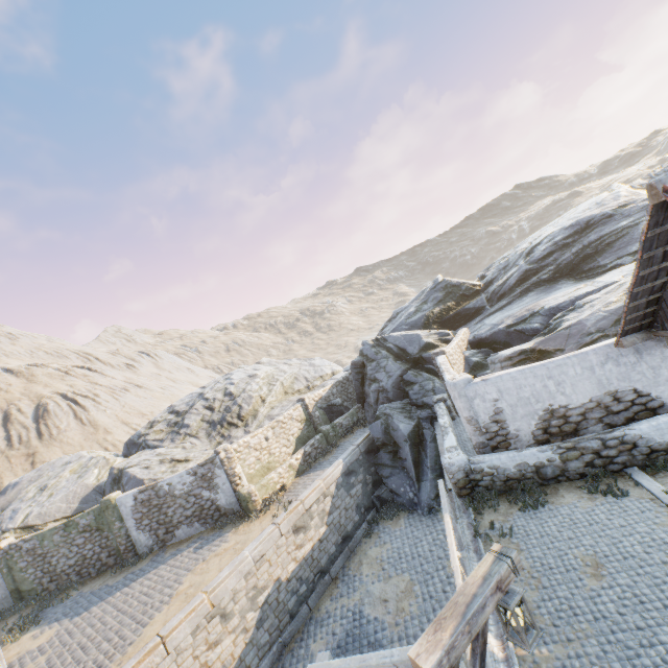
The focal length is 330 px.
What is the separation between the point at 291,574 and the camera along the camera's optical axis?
12719mm

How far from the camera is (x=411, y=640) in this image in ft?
32.5

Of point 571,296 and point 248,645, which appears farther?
point 571,296

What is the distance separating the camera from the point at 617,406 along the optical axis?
27.6 feet

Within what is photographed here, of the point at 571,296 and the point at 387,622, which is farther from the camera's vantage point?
the point at 571,296

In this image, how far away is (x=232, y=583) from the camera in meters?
11.1

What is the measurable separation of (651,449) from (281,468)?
14.1 m

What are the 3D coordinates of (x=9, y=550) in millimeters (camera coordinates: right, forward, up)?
(-15859, 16344, -10598)

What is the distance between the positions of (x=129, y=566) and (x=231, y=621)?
781 centimetres

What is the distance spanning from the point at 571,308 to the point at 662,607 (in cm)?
1116

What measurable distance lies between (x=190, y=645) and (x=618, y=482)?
489 inches

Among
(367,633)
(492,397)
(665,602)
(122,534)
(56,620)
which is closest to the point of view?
(665,602)

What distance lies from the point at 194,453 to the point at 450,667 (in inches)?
802

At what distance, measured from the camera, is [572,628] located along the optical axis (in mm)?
5402

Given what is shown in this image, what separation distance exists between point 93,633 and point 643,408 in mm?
18070

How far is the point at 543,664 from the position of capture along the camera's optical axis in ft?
16.8

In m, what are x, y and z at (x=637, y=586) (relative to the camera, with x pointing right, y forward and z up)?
(5.08, 5.60, -4.22)

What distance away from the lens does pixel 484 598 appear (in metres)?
3.26

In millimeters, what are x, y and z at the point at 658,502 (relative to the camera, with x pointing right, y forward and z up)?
(6724, 6930, -3497)

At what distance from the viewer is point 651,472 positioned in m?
7.75

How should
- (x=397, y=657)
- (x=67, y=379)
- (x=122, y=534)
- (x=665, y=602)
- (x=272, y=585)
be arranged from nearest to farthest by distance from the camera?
(x=665, y=602) < (x=397, y=657) < (x=272, y=585) < (x=122, y=534) < (x=67, y=379)

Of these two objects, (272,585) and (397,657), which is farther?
(272,585)

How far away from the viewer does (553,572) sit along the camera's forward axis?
645 centimetres
